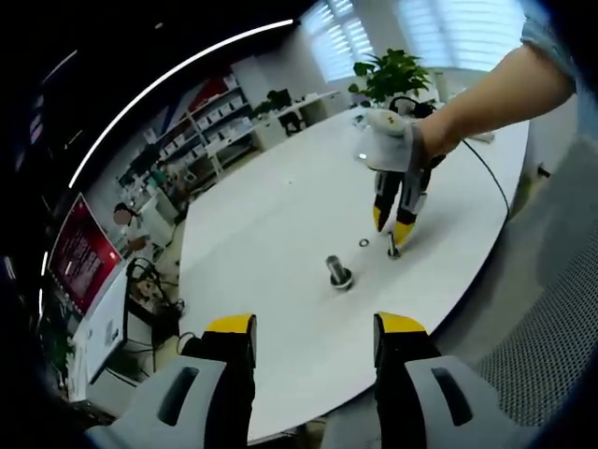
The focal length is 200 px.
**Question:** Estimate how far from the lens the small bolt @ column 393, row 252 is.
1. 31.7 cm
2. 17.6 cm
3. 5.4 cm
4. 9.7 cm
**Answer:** 1. 31.7 cm

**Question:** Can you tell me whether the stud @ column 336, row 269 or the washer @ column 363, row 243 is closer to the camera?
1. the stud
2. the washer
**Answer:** 1. the stud

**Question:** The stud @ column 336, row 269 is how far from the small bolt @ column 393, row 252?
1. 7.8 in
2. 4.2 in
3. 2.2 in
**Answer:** 2. 4.2 in

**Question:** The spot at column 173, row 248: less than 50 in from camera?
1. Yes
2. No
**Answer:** 2. No

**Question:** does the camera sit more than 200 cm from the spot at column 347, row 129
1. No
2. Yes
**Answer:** 1. No

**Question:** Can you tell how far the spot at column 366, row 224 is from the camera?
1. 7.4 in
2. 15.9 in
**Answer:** 2. 15.9 in

